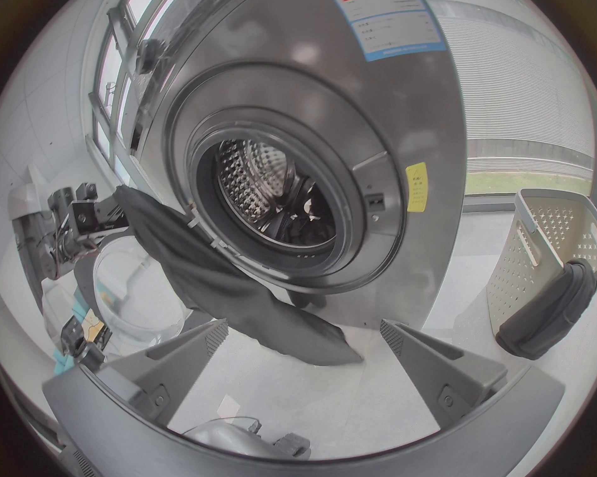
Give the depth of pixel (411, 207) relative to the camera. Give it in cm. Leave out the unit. 15.5
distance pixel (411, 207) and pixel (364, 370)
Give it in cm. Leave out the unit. 44.3
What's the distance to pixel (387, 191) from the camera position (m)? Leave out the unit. 0.159
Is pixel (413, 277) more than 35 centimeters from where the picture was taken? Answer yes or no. No
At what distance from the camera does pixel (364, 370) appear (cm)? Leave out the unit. 35.0
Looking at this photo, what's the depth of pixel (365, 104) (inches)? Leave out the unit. 4.2
